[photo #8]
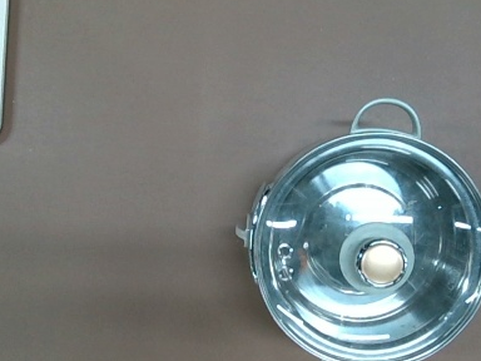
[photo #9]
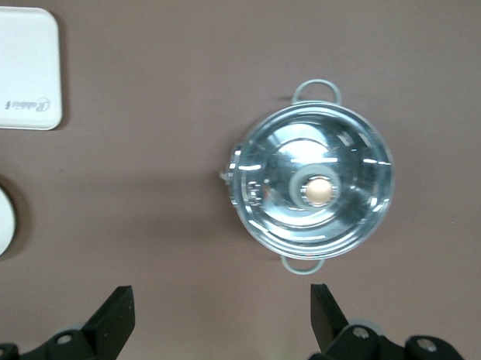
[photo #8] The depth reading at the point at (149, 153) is 0.629 meters.
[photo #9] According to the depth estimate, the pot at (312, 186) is 0.401 meters from the camera.
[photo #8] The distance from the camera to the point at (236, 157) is 0.617 meters.
